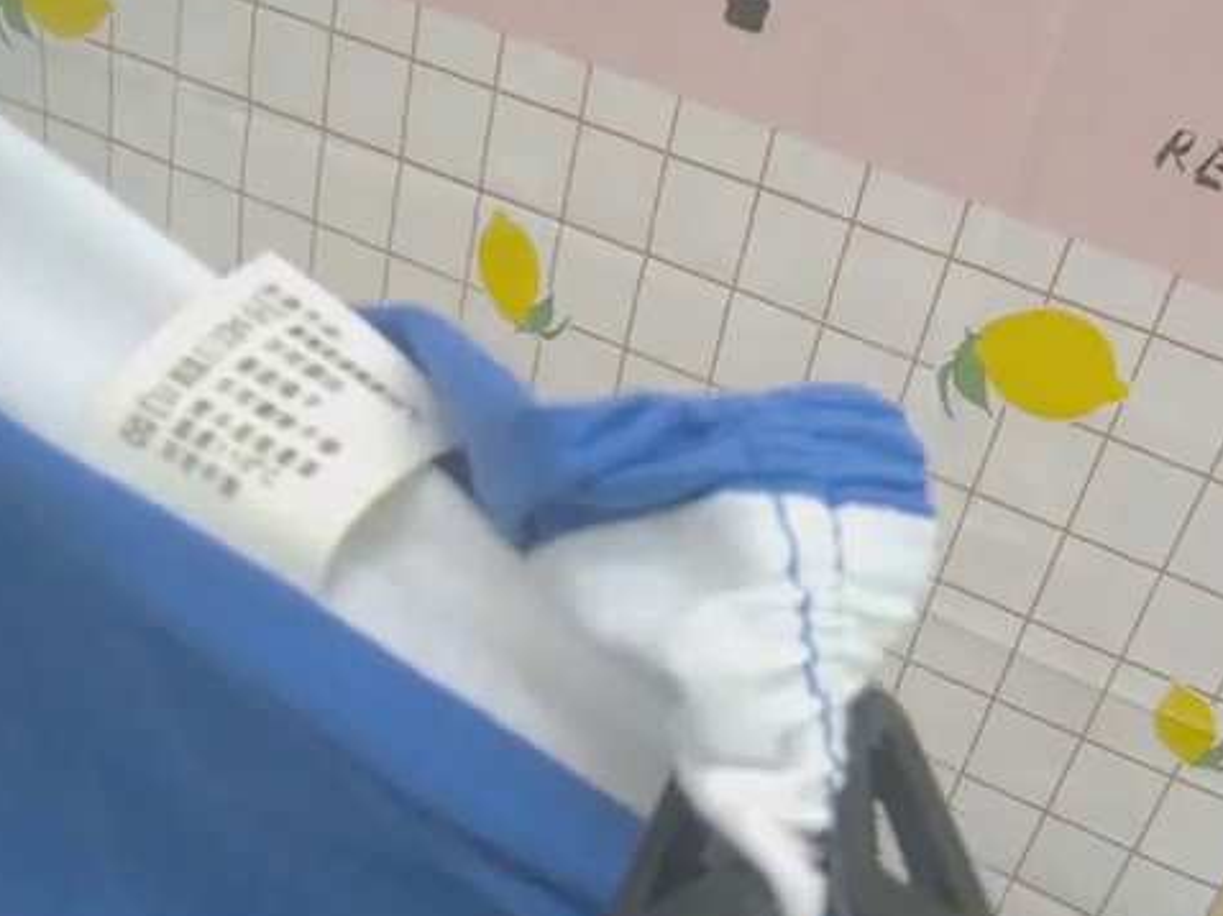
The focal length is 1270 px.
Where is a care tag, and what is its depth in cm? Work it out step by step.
Pixel: (267, 410)
Opposite edges: (186, 515), (361, 321)
Size in pixels = sqrt((361 - 186)**2 + (515 - 321)**2) = 261 px
Actual size ~ 2.4 cm
Depth = focal length * actual size / size in pixels = 1270 * 2.4 / 261 = 11.7 cm
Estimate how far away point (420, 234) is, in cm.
68.5
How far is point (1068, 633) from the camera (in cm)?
63.3
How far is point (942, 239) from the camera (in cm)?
58.9
